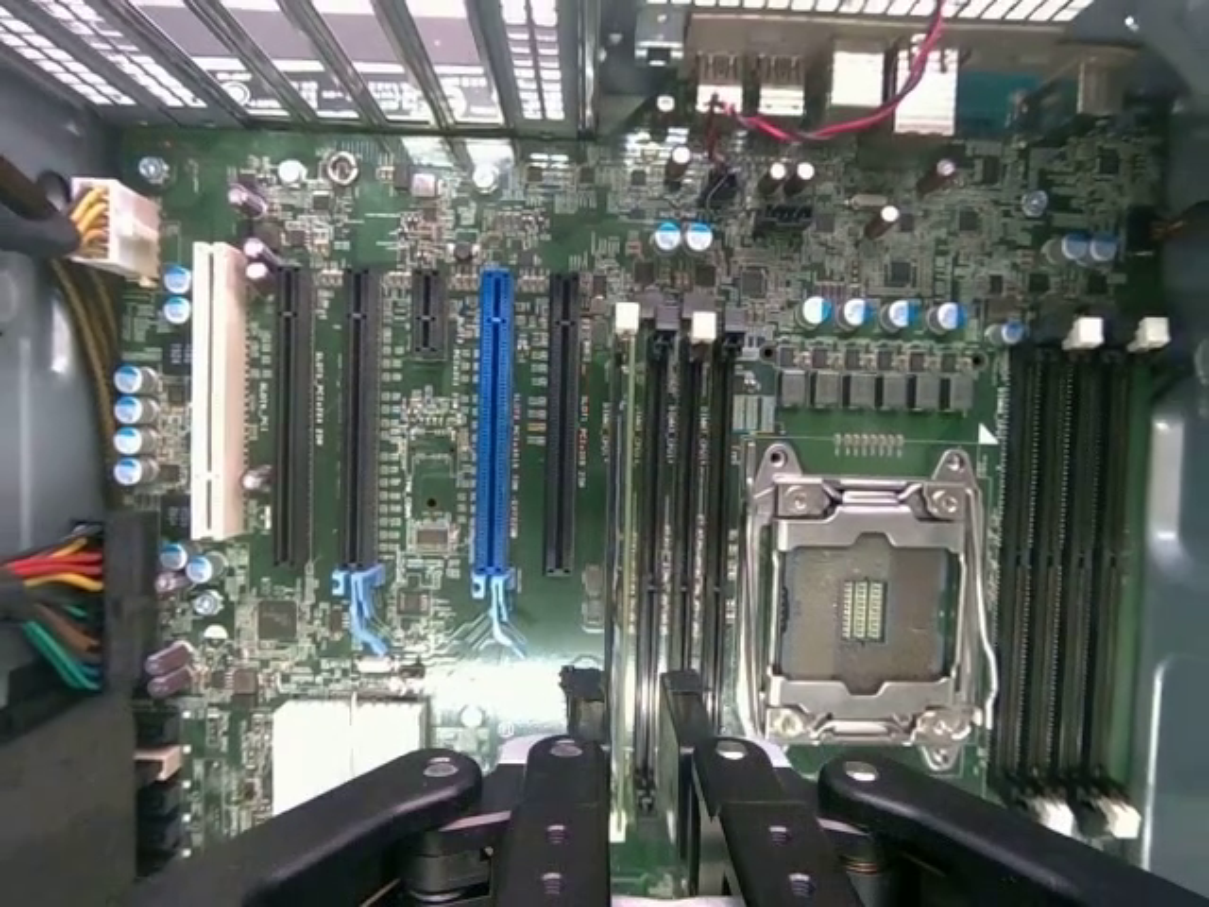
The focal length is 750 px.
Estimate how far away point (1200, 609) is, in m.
0.220
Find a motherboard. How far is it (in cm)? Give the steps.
Pixel: (505, 443)
Opposite edges: (159, 513), (1138, 507)
Size in the image = sqrt((1138 - 159)**2 + (513 - 507)**2) = 979 px
True size ~ 30.7 cm
Distance = focal length * true size / size in the image = 750 * 30.7 / 979 = 23.5 cm
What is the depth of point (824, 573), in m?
0.232
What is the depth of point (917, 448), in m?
0.235
